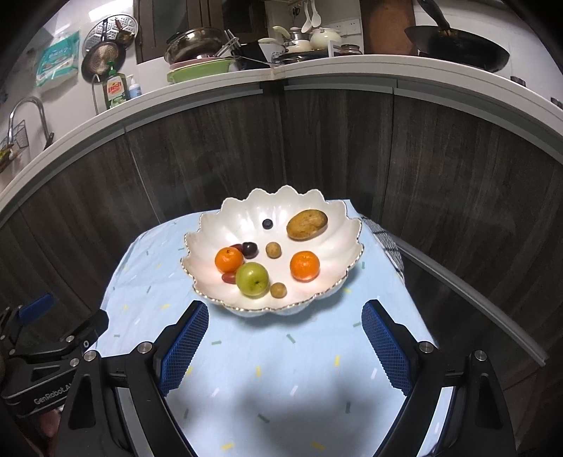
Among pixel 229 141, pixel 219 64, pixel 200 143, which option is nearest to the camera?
pixel 200 143

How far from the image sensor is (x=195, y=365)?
0.779ft

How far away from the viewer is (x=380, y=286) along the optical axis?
0.304m

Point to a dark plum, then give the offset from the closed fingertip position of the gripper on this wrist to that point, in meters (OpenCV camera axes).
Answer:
(249, 249), offset (-0.062, -0.024, 0.237)

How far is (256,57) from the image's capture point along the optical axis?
77.5cm

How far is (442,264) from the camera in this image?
1.216 feet

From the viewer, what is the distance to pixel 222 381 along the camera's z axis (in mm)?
221

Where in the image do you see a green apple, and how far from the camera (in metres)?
[252,280], 0.293 metres

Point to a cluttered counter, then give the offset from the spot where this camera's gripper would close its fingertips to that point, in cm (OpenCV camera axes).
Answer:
[317, 76], offset (7.4, -42.5, 26.5)

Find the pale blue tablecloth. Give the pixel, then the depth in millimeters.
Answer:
(282, 369), 231 millimeters

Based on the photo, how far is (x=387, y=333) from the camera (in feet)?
0.260

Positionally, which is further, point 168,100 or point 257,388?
point 168,100

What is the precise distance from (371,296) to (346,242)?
0.095 m

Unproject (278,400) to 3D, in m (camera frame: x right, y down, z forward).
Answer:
(-0.008, 0.183, 0.200)

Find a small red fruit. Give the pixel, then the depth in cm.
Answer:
[229,278], 33.0 cm

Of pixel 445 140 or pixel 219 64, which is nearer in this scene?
pixel 445 140

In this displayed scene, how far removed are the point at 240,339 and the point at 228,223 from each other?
231 millimetres

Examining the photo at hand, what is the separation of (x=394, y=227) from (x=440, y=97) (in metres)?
0.303

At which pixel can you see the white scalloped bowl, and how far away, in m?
[338, 218], 0.375 m

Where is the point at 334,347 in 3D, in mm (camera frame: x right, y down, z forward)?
(62, 133, 246)

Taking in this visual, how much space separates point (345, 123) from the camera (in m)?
0.422

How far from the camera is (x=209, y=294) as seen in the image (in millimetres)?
276

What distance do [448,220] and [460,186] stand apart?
0.248 feet
